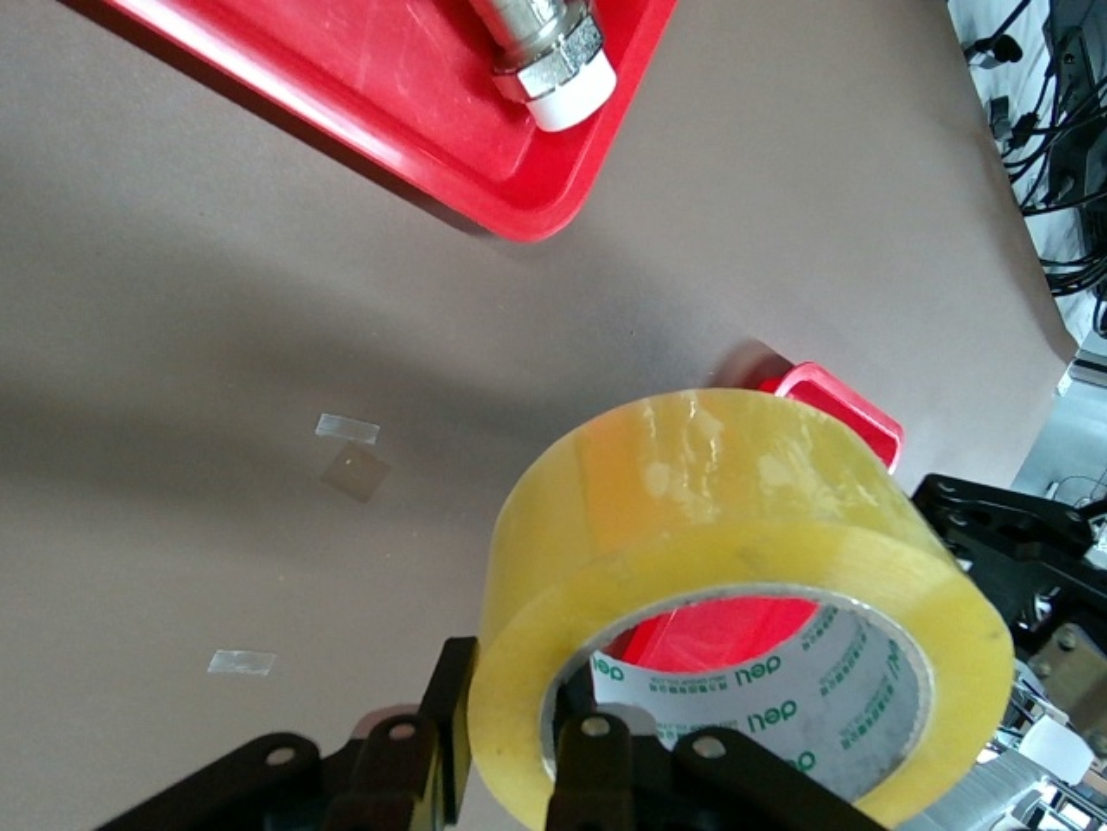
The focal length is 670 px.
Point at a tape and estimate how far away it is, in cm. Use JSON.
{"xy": [704, 494], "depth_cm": 12.0}
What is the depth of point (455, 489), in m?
0.381
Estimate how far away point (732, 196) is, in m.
0.430
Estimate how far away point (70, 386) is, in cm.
25.0
